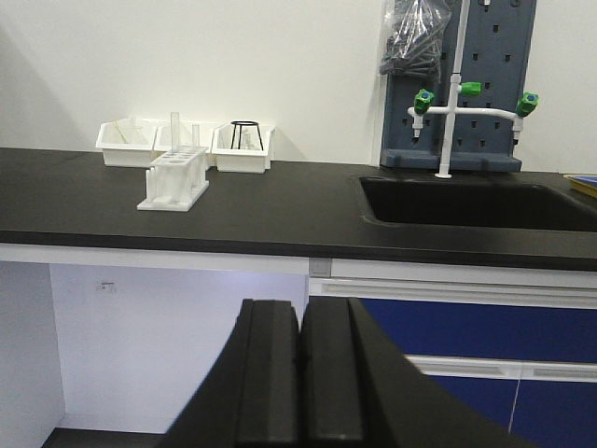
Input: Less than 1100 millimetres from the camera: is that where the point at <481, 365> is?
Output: Yes.
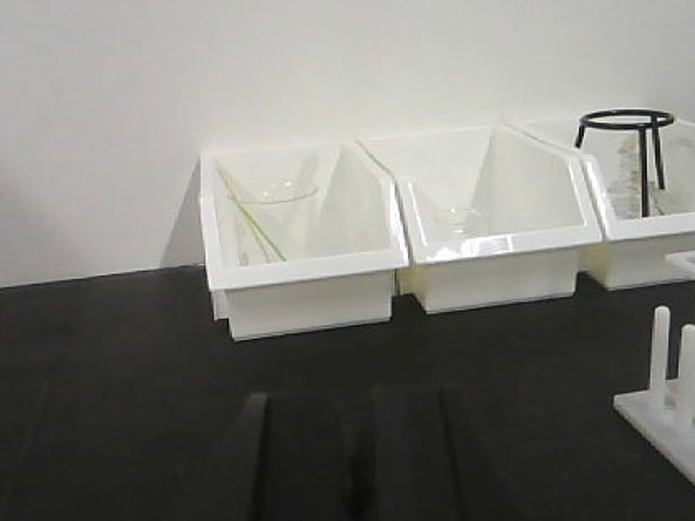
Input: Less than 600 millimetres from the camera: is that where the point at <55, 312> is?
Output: No.
